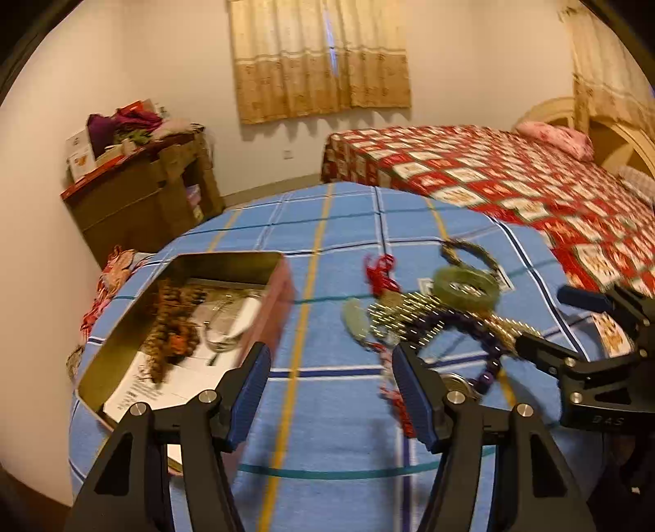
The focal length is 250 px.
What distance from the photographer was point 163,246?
3.426 ft

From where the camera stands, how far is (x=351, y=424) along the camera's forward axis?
0.144m

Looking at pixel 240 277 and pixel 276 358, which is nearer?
pixel 276 358

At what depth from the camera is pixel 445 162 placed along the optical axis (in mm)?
556

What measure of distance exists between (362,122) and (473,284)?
87.81 inches

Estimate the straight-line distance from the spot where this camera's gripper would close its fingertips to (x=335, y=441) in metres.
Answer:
0.066

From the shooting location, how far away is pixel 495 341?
0.165m

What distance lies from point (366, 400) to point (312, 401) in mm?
37

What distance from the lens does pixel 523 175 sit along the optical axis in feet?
1.628

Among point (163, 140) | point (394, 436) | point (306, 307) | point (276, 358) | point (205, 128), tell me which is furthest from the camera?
point (205, 128)

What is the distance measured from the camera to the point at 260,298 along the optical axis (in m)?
0.246

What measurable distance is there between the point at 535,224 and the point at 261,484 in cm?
46.6

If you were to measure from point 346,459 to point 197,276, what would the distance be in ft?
0.827

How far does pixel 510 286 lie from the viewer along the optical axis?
202mm

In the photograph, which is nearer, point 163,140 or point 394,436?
point 394,436

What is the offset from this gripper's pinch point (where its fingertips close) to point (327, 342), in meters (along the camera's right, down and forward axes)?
(-0.002, 0.014, 0.070)

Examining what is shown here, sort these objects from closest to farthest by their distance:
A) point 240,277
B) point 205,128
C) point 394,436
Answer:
point 394,436, point 240,277, point 205,128

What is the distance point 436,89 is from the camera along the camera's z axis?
5.636 ft

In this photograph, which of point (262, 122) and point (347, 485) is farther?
point (262, 122)

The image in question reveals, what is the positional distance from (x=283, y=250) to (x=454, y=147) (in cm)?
83.1

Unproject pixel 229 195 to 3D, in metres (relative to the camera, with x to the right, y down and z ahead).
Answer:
(-0.917, -0.792, 2.073)

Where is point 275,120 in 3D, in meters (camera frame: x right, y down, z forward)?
(-0.446, -1.322, 1.713)

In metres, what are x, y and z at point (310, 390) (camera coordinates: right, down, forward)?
(-0.015, 0.077, 0.168)

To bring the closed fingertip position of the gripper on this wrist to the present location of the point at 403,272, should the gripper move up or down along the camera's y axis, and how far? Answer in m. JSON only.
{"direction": "up", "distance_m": 0.045}

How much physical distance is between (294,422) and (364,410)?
4.8 cm

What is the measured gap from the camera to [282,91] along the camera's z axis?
5.119 feet

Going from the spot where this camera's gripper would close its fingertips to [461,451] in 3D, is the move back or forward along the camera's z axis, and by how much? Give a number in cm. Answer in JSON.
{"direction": "back", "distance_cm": 8.1}
